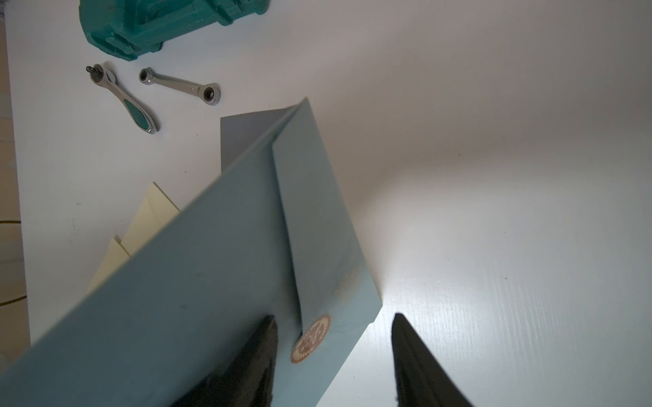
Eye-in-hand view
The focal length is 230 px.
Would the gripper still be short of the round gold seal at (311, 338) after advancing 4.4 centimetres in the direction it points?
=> no
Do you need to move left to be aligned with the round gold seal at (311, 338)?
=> yes
